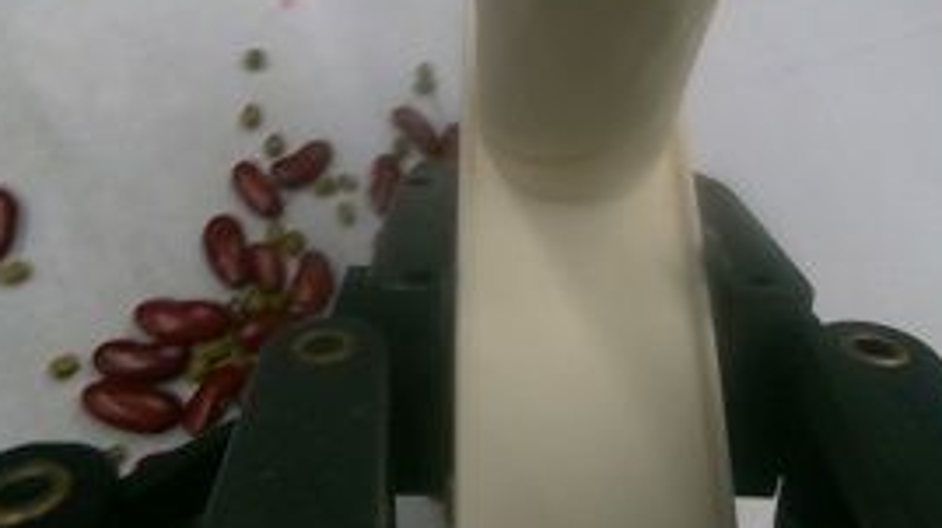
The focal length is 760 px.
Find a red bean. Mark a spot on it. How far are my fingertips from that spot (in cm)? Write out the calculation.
Where the fingertips would meet: pixel (556, 250), depth ~ 11.2 cm
Red bean: pixel (138, 407), depth ~ 14.0 cm
Forward = object depth - fingertip depth = 14.0 - 11.2 = 2.8 cm
Right of the fingertips ~ -7.5 cm
Down from the fingertips ~ 3.1 cm
Total distance = sqrt(forward**2 + right**2 + down**2) = sqrt(2.8**2 + (-7.5)**2 + 3.1**2) = 8.6 cm
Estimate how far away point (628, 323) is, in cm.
8.3
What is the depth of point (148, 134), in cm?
17.0
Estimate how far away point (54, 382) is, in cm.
13.9
